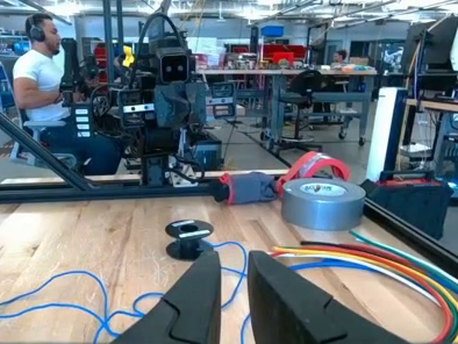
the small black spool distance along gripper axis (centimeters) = 37.2
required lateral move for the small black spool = left
